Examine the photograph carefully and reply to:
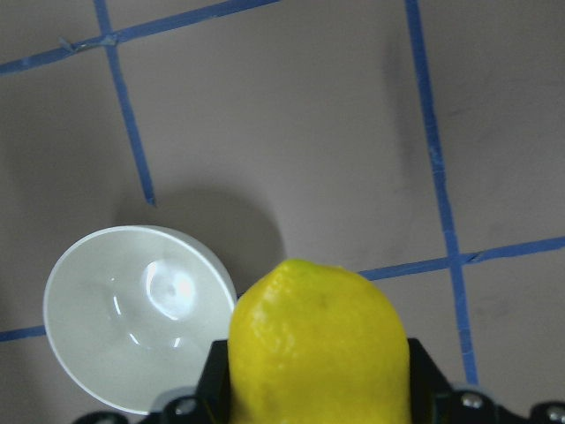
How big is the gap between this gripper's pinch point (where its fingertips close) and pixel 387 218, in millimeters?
205

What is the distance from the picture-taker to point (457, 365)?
0.361 metres

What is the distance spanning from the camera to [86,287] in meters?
0.344

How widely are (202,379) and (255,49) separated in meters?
0.272

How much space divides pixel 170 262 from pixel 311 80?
199 mm

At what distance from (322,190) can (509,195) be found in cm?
15.0

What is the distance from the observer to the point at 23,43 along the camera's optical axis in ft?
1.141

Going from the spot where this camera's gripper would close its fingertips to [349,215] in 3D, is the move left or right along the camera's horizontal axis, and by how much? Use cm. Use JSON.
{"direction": "right", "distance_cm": 4.3}

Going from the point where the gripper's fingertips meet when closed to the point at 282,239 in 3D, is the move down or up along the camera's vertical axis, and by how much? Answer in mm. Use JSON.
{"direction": "up", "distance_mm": 33}

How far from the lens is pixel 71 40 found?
13.51 inches

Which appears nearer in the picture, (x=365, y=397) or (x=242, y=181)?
(x=365, y=397)

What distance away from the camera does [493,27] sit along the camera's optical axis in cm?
30.8

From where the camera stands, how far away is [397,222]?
34.3 cm

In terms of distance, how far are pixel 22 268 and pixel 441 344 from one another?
1.292 ft

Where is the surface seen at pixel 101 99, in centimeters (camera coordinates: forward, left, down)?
(35.0, 15.6, -9.6)

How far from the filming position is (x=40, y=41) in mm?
346

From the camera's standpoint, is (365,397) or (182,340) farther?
(182,340)

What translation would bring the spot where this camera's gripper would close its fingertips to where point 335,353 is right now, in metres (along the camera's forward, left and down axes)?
(-0.038, -0.003, -0.016)

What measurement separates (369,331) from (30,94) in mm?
364

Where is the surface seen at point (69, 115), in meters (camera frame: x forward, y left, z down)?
(0.355, 0.186, -0.084)

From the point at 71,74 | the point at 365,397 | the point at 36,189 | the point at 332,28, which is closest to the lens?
the point at 365,397

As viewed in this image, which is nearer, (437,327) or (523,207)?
(523,207)

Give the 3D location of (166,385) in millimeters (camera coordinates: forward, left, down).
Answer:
(348, 100, 147)

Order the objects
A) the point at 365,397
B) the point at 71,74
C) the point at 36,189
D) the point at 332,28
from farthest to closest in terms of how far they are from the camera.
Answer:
the point at 36,189
the point at 71,74
the point at 332,28
the point at 365,397

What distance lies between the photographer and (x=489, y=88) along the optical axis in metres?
0.316

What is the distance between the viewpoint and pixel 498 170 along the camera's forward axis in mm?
327

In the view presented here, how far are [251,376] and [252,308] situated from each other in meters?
0.021
